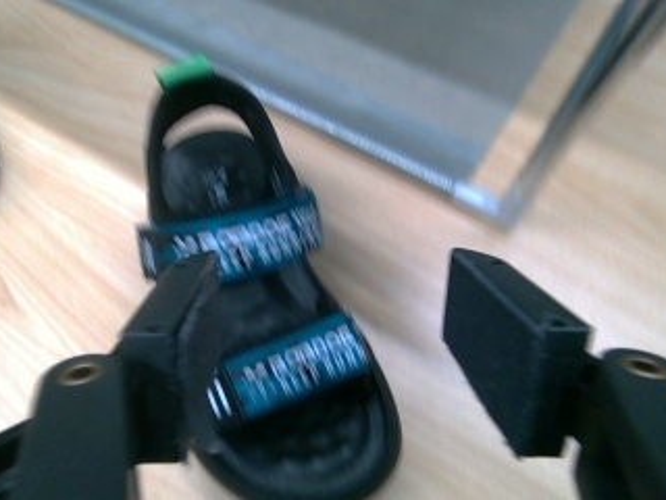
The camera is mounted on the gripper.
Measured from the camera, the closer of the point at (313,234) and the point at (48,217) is the point at (313,234).
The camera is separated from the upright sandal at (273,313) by 16.6 cm.
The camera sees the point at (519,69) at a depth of 29.5 cm.
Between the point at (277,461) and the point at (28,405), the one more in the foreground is the point at (277,461).
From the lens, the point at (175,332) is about 6.9 cm away.
